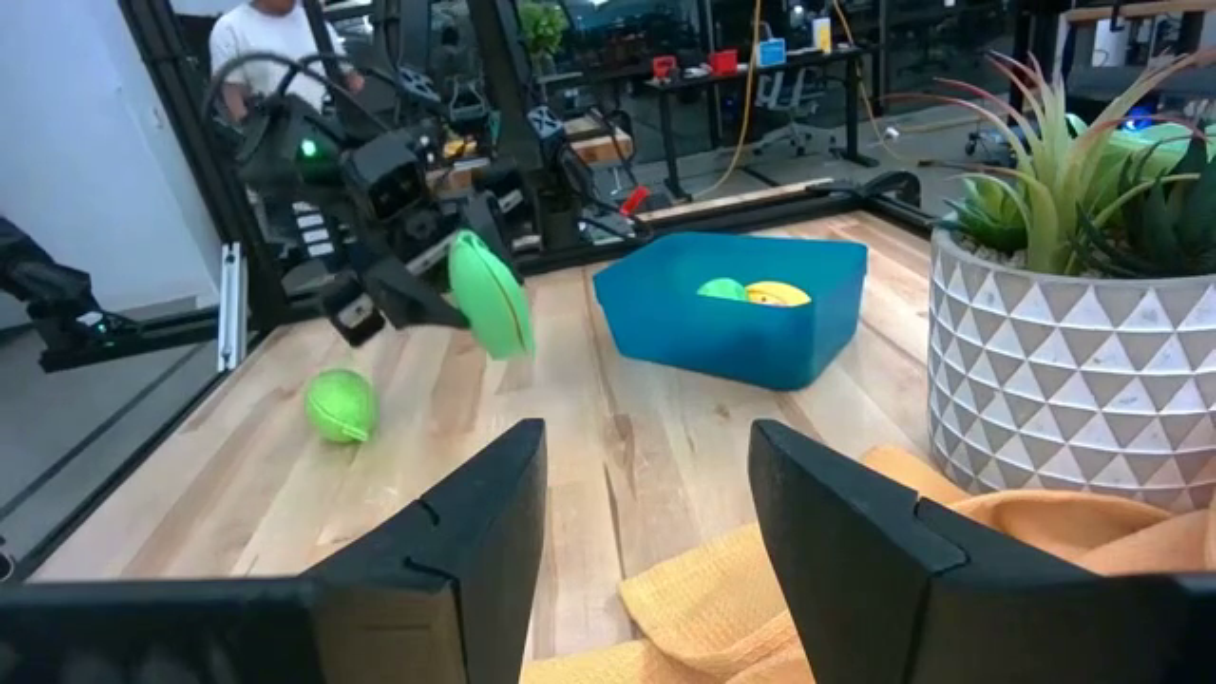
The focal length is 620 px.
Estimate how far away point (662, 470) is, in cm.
37.2
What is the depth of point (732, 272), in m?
0.54
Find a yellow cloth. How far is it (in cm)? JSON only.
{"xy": [703, 601], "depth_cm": 27.2}
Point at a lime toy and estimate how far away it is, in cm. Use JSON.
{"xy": [339, 399], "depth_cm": 45.7}
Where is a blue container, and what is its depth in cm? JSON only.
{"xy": [762, 344], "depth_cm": 41.2}
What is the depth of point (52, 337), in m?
0.73
